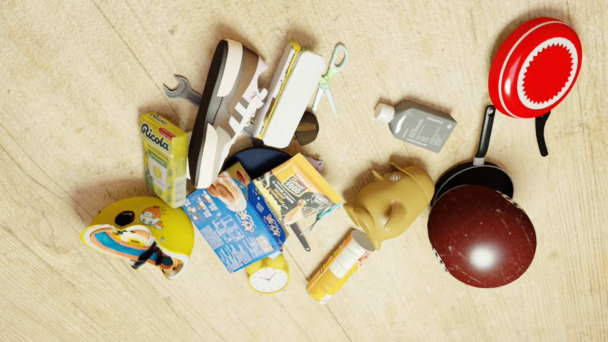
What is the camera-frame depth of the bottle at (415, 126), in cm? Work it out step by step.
Edge pixels: (375, 109), (449, 136)
Real span across the line of sight ≈ 17.4 cm
Span in pixels = √((449 − 375)² + (136 − 109)²) = 79 px
Focal length ≈ 440 px
Depth = focal length × real span / span in pixels = 440 × 17.4 / 79 = 96.9 cm
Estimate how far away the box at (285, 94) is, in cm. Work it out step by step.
Edge pixels: (308, 50), (266, 146)
Real span across the line of sight ≈ 21.1 cm
Span in pixels = √((308 − 266)² + (146 − 50)²) = 105 px
Depth = focal length × real span / span in pixels = 440 × 21.1 / 105 = 88.4 cm
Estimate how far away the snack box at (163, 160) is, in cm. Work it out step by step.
Edge pixels: (161, 116), (172, 207)
Real span across the line of sight ≈ 19.3 cm
Span in pixels = √((172 − 161)² + (207 − 116)²) = 92 px
Depth = focal length × real span / span in pixels = 440 × 19.3 / 92 = 92.3 cm
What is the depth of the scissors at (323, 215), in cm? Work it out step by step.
Edge pixels: (301, 234), (340, 202)
Real span across the line of sight ≈ 12.0 cm
Span in pixels = √((340 − 301)² + (234 − 202)²) = 50 px
Depth = focal length × real span / span in pixels = 440 × 12.0 / 50 = 105.6 cm
